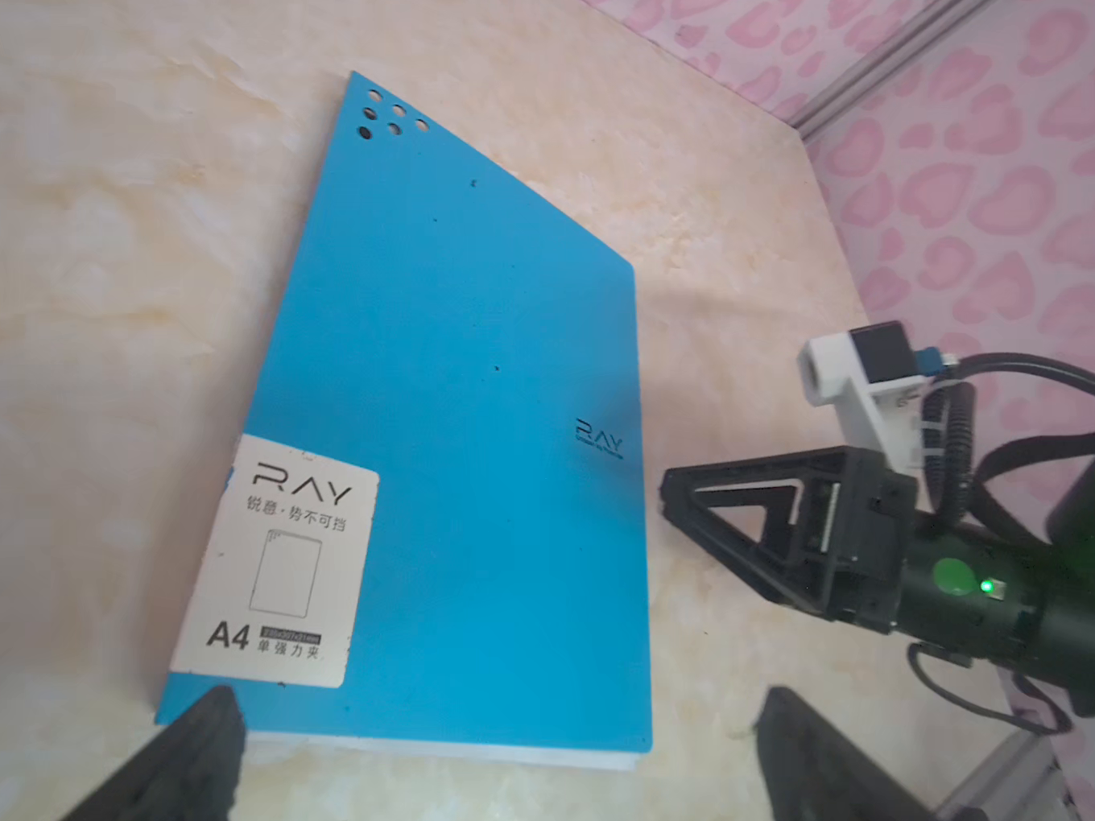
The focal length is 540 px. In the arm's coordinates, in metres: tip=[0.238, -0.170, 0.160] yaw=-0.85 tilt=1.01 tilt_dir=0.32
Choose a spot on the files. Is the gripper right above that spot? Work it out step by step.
Files: at (452, 750)
Where the gripper would land: (297, 698)
Gap right in the image ~ 0.073 m
Gap up in the image ~ -0.020 m
Image right, in the arm's axes = (cos(yaw), sin(yaw)) = (cos(-0.85), sin(-0.85)) = (0.660, -0.751)
Image up, in the arm's axes = (-sin(yaw), cos(yaw)) = (0.751, 0.660)
Move = gap right * image right + gap up * image up = 0.073 * (0.660, -0.751) + (-0.020) * (0.751, 0.660) = (0.033, -0.068) m
Goal = tip + move = (0.238, -0.170) + (0.033, -0.068) = (0.271, -0.238) m
Length of the move = sqrt(0.033**2 + (-0.068)**2) = 0.076 m
Lined up (within 0.02 m)? 0.076 >= 0.02, so no
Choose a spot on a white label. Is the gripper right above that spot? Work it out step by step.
White label: at (282, 579)
Where the gripper would land: (297, 698)
Gap right in the image ~ -0.011 m
Gap up in the image ~ 0.038 m
Image right, in the arm's axes = (cos(yaw), sin(yaw)) = (cos(-0.85), sin(-0.85)) = (0.660, -0.751)
Image up, in the arm's axes = (-sin(yaw), cos(yaw)) = (0.751, 0.660)
Move = gap right * image right + gap up * image up = -0.011 * (0.660, -0.751) + 0.038 * (0.751, 0.660) = (0.021, 0.033) m
Goal = tip + move = (0.238, -0.170) + (0.021, 0.033) = (0.259, -0.137) m
Length of the move = sqrt(0.021**2 + 0.033**2) = 0.039 m
Lined up (within 0.02 m)? 0.039 >= 0.02, so no
